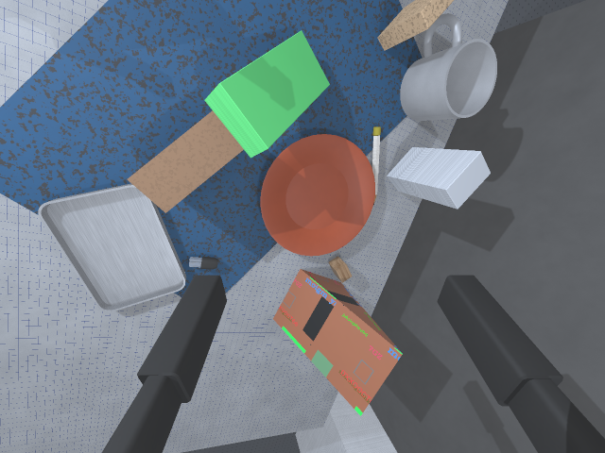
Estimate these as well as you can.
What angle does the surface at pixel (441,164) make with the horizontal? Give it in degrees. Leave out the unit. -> 90
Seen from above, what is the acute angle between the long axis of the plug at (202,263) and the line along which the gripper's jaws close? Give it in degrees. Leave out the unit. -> 16
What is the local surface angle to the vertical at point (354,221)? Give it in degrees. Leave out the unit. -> 69
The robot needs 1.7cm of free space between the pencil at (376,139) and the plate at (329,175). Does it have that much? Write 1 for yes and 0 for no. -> 0
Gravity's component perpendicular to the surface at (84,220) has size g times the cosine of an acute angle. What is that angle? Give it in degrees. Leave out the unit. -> 0
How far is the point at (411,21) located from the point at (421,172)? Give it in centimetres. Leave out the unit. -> 17.2
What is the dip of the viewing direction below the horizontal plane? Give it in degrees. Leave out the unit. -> 62
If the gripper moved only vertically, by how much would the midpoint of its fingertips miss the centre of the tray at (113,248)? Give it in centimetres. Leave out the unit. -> 17.5
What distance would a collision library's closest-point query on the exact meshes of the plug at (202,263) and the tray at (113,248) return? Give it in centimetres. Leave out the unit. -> 1.0
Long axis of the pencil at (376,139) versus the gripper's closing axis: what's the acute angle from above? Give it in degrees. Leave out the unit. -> 86
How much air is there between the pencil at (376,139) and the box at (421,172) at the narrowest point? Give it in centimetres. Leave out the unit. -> 2.0
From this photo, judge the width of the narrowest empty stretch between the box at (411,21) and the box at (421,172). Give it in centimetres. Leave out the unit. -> 14.2
